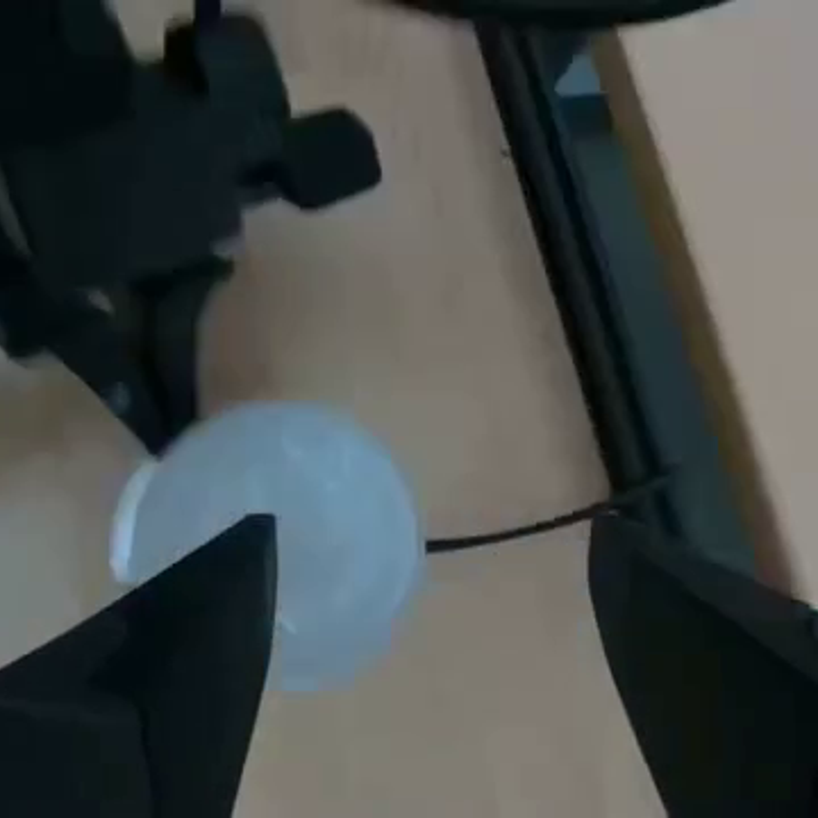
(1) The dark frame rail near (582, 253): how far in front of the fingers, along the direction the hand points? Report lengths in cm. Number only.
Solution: 21.5
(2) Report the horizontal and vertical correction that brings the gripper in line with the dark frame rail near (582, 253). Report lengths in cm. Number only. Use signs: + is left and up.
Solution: (-8.2, 0.9)
